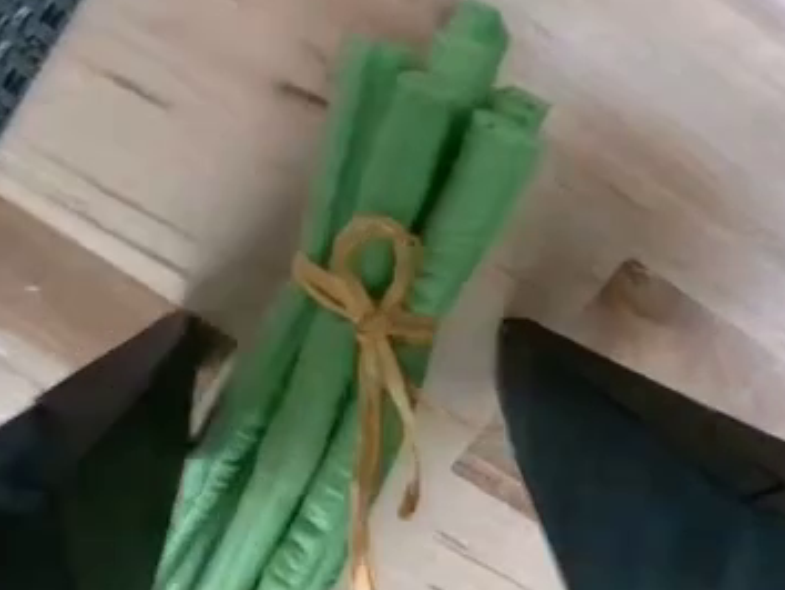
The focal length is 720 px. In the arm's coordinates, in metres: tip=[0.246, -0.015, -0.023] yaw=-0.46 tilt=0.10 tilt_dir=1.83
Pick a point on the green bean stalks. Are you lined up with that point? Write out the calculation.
Green bean stalks: at (344, 384)
Spot straight below the gripper: (361, 351)
Error right in the picture ≈ -0.002 m
Error up in the picture ≈ -0.001 m
Picture right, in the arm's axes = (cos(yaw), sin(yaw)) = (cos(-0.46), sin(-0.46)) = (0.896, -0.444)
Picture up, in the arm's axes = (-sin(yaw), cos(yaw)) = (0.444, 0.896)
Move = error right × picture right + error up × picture up = -0.002 × (0.896, -0.444) + (-0.001) × (0.444, 0.896) = (-0.002, 0.000) m
New position = tip + move = (0.246, -0.015) + (-0.002, 0.000) = (0.244, -0.015) m
Distance to move = √((-0.002)² + 0.000²) = 0.002 m
Lined up (within 0.02 m)? 0.002 < 0.02, so yes
